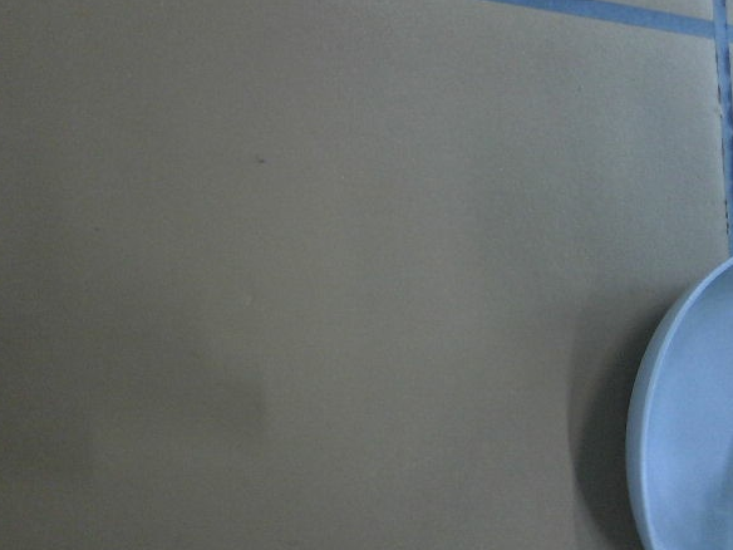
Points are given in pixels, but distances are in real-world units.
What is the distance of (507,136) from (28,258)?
20.0cm

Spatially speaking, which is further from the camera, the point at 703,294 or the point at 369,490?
the point at 703,294

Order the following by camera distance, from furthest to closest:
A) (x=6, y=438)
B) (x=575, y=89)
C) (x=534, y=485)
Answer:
(x=575, y=89), (x=534, y=485), (x=6, y=438)

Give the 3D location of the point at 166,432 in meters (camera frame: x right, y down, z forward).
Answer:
(-0.072, 0.056, 0.208)

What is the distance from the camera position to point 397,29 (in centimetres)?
25.0

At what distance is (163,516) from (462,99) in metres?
0.206

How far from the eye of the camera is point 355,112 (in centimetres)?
24.1

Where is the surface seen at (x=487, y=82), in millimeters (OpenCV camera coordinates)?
(55, -87, 265)

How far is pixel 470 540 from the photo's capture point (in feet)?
0.817

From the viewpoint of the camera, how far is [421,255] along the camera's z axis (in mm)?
248

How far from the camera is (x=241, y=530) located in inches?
8.48

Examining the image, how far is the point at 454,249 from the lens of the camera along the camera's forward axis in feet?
0.834

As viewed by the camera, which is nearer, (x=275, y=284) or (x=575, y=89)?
(x=275, y=284)

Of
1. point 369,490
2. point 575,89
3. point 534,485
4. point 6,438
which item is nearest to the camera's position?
point 6,438

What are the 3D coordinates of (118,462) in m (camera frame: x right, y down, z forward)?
(-0.086, 0.065, 0.202)

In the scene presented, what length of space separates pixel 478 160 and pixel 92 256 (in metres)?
0.163

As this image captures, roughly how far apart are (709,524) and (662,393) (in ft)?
0.242

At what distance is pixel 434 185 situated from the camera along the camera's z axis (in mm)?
252

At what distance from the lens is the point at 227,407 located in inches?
8.51

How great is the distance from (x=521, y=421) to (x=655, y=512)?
0.282 feet

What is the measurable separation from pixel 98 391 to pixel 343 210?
0.368ft

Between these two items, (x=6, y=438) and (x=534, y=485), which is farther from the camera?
(x=534, y=485)

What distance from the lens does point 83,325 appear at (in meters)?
0.200
